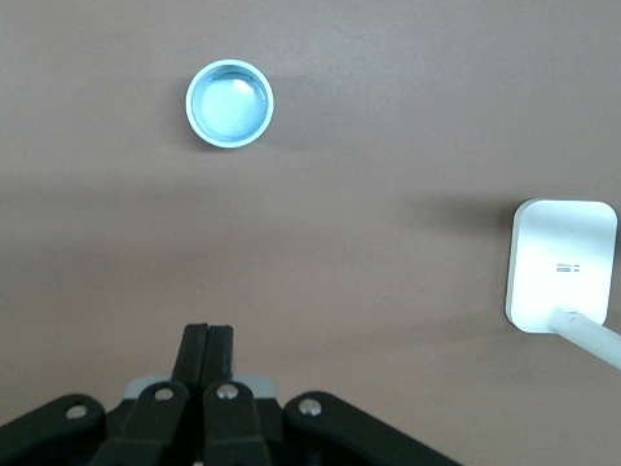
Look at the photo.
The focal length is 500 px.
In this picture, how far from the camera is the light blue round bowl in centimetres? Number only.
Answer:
57.3
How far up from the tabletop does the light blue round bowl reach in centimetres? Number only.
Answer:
8.6
